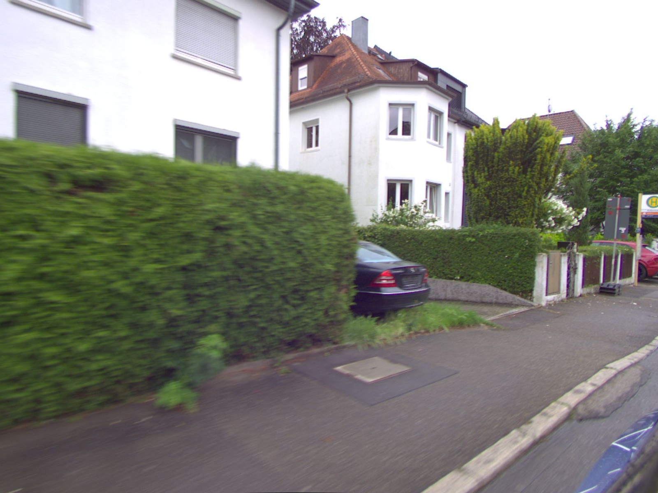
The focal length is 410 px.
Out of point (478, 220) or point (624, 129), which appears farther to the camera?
point (624, 129)

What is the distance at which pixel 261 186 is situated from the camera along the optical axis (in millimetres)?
4060

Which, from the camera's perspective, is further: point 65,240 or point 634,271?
point 634,271

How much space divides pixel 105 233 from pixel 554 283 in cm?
1063

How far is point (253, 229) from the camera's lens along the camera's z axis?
3819 mm

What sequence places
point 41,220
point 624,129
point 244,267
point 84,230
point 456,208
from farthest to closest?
1. point 624,129
2. point 456,208
3. point 244,267
4. point 84,230
5. point 41,220

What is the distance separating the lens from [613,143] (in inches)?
1072

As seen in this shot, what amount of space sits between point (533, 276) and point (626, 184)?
2006 centimetres

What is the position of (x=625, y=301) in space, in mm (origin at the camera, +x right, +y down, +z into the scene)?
(7886, 1404, 11586)

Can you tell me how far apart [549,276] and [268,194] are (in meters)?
8.70

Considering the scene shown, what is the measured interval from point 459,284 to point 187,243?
370 inches

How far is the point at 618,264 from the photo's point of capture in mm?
15265

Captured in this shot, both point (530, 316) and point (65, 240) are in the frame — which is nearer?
point (65, 240)

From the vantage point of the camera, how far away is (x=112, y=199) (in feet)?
9.52

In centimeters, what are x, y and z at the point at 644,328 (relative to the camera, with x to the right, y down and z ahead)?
(575, 145, 798)

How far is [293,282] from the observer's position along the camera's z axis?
441cm

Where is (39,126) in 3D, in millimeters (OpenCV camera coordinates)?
(-5157, -2065, 6874)

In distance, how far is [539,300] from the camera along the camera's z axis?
10411 millimetres

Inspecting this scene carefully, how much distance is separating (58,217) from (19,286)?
492 mm

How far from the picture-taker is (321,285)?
15.9 ft

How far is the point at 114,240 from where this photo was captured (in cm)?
293

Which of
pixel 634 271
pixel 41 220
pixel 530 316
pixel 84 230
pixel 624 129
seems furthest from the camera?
pixel 624 129

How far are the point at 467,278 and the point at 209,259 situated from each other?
9.39m
